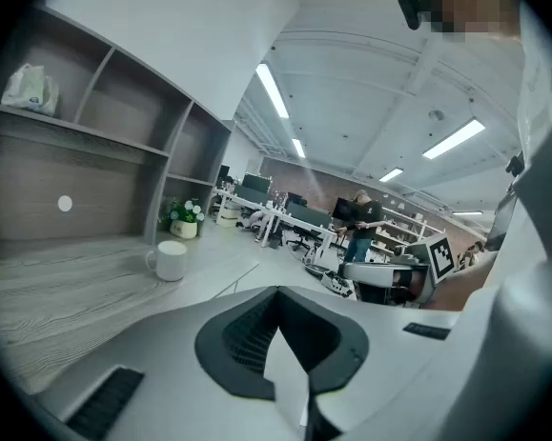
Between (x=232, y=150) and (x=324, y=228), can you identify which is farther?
(x=232, y=150)

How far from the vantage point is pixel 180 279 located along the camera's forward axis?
1.246ft

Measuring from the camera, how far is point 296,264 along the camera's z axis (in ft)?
8.529

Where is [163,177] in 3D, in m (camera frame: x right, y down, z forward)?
(-0.398, -0.146, 0.421)

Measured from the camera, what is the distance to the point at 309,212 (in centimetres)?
262.9

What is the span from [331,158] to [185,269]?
5215mm

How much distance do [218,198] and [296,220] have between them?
2399 millimetres

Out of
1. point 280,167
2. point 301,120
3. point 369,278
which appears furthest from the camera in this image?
point 280,167

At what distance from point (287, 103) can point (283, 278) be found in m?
3.303

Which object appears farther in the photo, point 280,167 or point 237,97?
point 280,167

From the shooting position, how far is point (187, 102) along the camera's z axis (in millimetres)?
375

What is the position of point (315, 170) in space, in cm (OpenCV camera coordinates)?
(146.3, -189.0, 505.6)

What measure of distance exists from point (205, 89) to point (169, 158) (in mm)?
414

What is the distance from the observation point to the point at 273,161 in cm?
535.6

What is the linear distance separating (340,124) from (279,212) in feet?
7.680

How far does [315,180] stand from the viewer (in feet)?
16.646

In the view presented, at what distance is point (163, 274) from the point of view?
0.338m

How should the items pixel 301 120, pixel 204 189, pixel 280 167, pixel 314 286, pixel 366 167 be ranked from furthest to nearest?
pixel 280 167 > pixel 366 167 > pixel 301 120 > pixel 314 286 > pixel 204 189

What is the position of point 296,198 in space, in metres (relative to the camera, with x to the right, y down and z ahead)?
(0.693, -0.759, 4.888)

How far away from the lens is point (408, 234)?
13.174ft

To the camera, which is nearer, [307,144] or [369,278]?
[369,278]

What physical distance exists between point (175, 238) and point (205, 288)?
34.6 cm

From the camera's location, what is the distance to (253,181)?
9.994 feet
